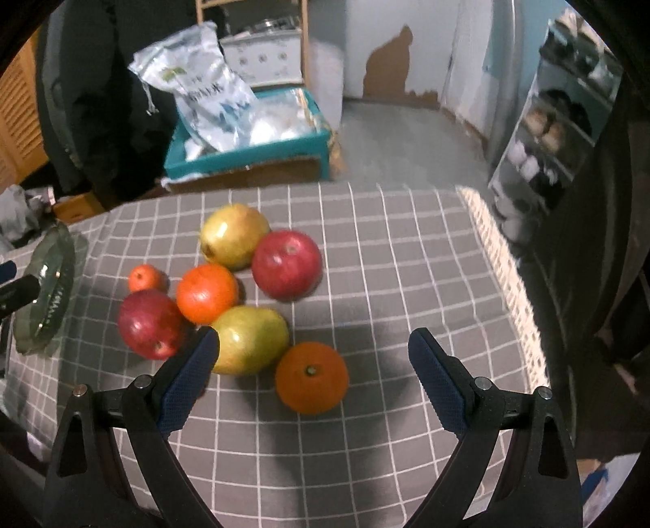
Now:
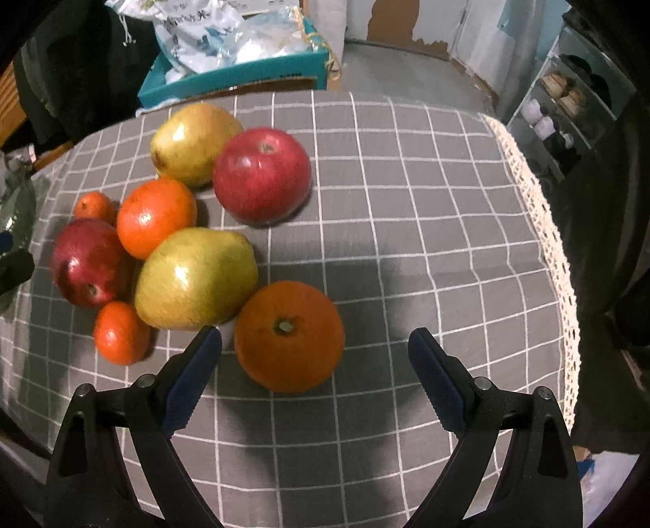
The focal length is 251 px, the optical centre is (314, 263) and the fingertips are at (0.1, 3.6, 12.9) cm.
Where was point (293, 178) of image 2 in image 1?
[311, 269]
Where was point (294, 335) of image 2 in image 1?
[316, 376]
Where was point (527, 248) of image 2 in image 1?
[491, 301]
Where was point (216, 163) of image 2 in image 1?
[255, 257]
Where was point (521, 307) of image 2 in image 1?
[485, 348]
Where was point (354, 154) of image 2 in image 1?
[353, 240]
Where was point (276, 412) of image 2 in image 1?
[302, 431]
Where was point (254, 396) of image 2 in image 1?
[286, 420]
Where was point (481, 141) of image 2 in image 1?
[455, 216]
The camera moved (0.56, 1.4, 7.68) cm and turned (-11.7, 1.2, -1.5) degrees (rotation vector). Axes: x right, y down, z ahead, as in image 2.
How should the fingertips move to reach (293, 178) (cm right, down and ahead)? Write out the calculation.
Match in image 1: (311, 269)
Lens distortion: too large to triangulate
Estimated depth ≈ 15.6 cm
Right of the camera ≈ -1.3 cm
Down from the camera ≈ -5.5 cm
From the fingertips = (right, down, depth) - fingertips = (-1.3, -5.5, 15.6) - (0.1, 3.6, 12.9) = (-1.4, -9.1, 2.7) cm
If I closed now, would that point be between the fingertips? no
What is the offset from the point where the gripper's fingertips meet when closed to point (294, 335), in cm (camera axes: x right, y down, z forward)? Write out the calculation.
Match in image 1: (316, 376)
Lens distortion: too large to triangulate
Estimated depth ≈ 11.6 cm
Right of the camera = (x - centre x) × depth / focal length = (294 - 314) × 11.6 / 251 = -0.9 cm
Down from the camera = (y - centre y) × depth / focal length = (335 - 263) × 11.6 / 251 = 3.3 cm
From the fingertips = (right, down, depth) - fingertips = (-0.9, 3.3, 11.6) - (0.1, 3.6, 12.9) = (-1.0, -0.3, -1.3) cm
If I closed now, would that point be between the fingertips? yes
